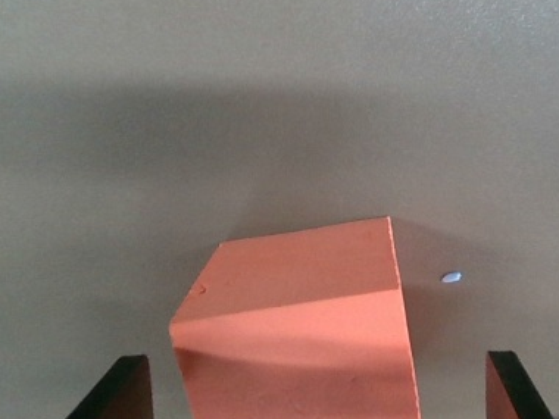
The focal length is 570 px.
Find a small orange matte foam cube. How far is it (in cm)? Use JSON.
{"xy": [289, 331], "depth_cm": 14.6}
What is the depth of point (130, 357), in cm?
14.4
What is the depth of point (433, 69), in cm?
18.8
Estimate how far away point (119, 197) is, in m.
0.20
